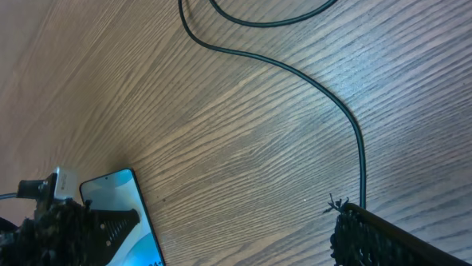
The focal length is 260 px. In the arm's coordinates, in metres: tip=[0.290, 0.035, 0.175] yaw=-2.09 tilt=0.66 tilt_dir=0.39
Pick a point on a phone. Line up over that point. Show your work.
Phone: at (111, 190)
Going straight down, the gripper lands at: (314, 150)
Error right in the picture ~ -0.286 m
Error up in the picture ~ -0.084 m
Picture right, in the arm's axes = (cos(yaw), sin(yaw)) = (cos(-2.09), sin(-2.09)) = (-0.496, -0.868)
Picture up, in the arm's axes = (-sin(yaw), cos(yaw)) = (0.868, -0.496)
Move = error right * picture right + error up * picture up = -0.286 * (-0.496, -0.868) + (-0.084) * (0.868, -0.496) = (0.069, 0.290) m
New position = tip + move = (0.290, 0.035) + (0.069, 0.290) = (0.359, 0.325) m
Distance to move = sqrt(0.069**2 + 0.290**2) = 0.298 m
Lined up before the move (within 0.02 m)? 0.298 >= 0.02, so no
